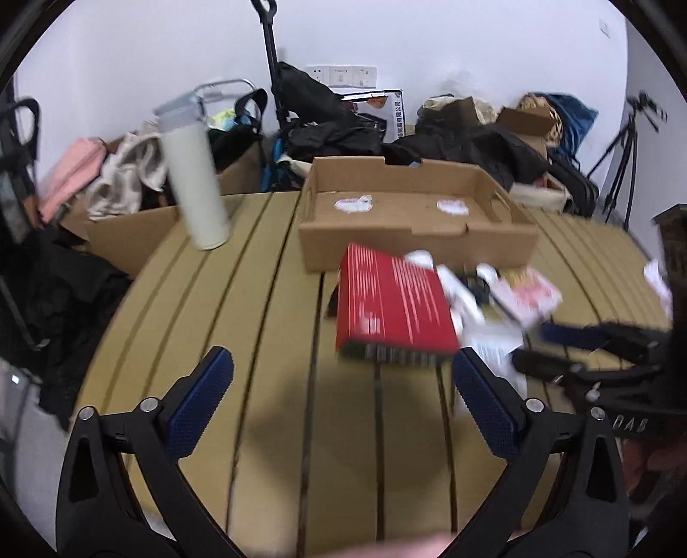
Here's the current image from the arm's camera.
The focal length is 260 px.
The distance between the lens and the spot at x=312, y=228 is 270 millimetres.
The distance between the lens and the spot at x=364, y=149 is 525 millimetres.
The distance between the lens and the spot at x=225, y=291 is 301 millimetres.
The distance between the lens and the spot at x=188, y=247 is 366 millimetres.
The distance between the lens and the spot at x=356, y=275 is 220 millimetres.
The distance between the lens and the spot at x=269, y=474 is 159 millimetres.
